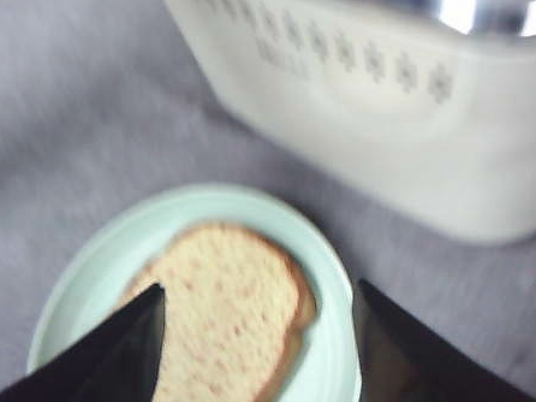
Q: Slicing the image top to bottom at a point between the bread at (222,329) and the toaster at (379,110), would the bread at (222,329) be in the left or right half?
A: left
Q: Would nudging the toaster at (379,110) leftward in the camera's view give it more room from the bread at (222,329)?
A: no
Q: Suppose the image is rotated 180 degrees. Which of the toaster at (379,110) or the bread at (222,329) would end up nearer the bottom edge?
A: the toaster
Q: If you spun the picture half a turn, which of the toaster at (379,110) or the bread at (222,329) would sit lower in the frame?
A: the toaster
